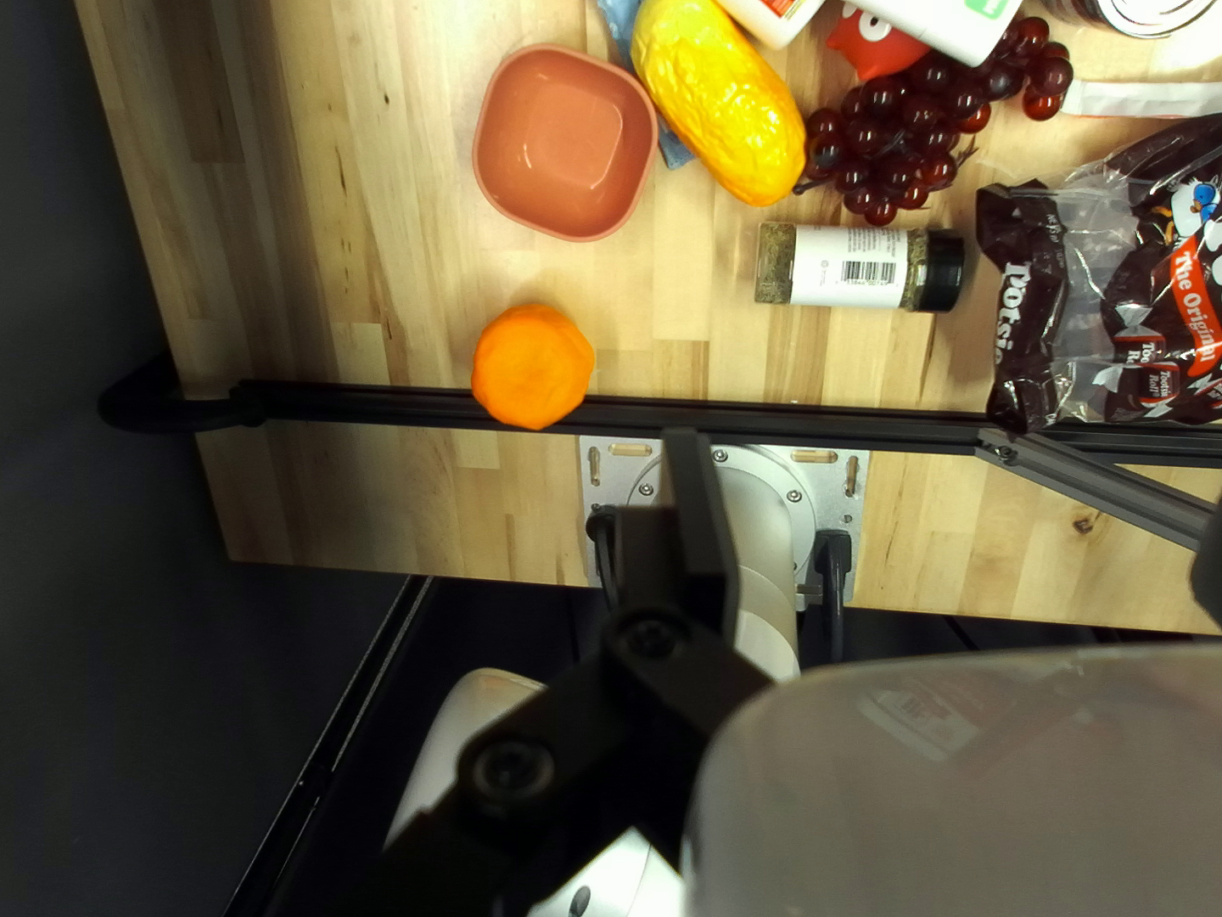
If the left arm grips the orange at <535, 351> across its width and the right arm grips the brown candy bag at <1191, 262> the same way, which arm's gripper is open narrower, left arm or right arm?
left arm
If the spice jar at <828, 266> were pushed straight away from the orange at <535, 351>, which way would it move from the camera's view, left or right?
right
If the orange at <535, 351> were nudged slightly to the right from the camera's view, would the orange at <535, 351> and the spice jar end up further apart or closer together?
closer together
